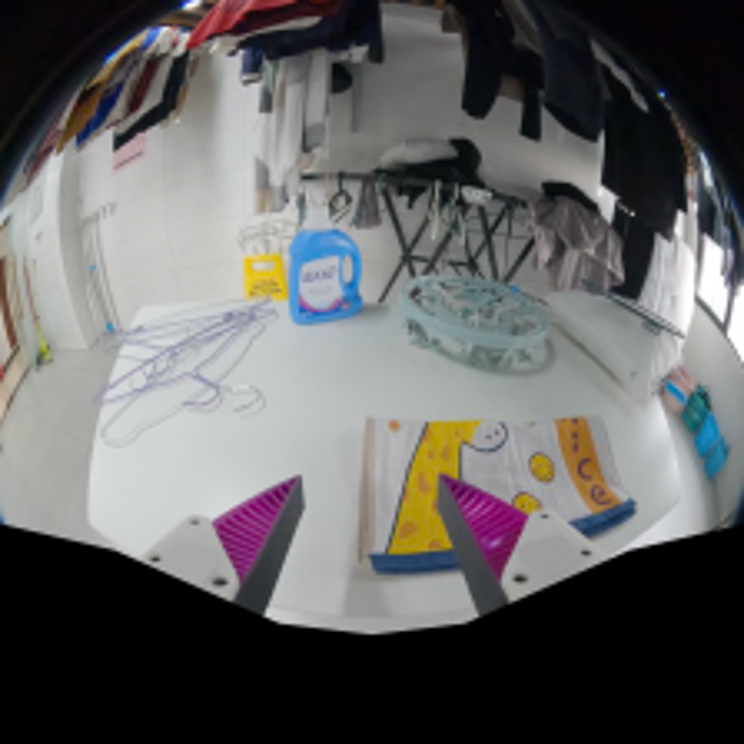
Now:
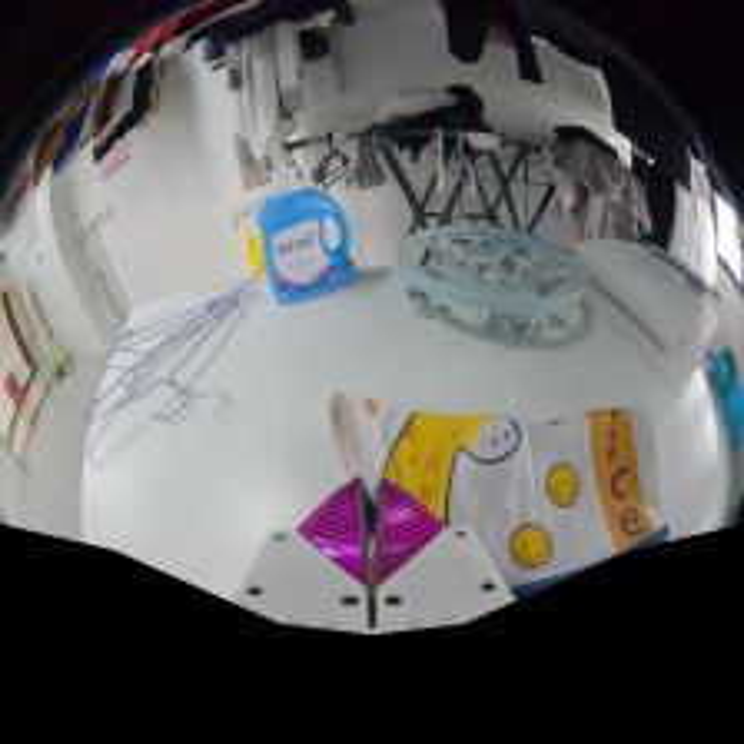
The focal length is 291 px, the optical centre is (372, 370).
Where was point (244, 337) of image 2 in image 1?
[266, 347]
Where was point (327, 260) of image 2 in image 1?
[341, 292]
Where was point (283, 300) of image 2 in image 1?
[300, 321]
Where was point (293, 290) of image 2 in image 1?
[310, 313]
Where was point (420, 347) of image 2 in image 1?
[417, 368]
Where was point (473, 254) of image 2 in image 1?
[459, 299]
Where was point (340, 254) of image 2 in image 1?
[352, 287]
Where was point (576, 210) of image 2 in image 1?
[551, 263]
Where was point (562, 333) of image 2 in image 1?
[529, 365]
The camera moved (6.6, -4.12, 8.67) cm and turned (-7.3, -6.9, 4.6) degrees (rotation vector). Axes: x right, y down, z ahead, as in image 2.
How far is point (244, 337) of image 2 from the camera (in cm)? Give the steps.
In image 1: (266, 347)
Lens distortion: too large to triangulate
Depth by eye ≈ 42.4 cm
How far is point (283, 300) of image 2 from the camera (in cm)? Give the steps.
In image 1: (300, 321)
Lens distortion: small
Without the rotation = (300, 321) rotated by (7.3, 6.9, -4.6) degrees = (330, 288)
Parallax in x = 330 - 283 = 47 px
Pixels from centre = 330 - 372 = -42 px
Depth = (focal length · move right - pixels from centre · move ahead) / parallax = (291 · 6.6 - (-42) · 8.67) / 47 = (1920.6 - (-364.14)) / 47 = 2284.74 / 47 = 48.6 cm
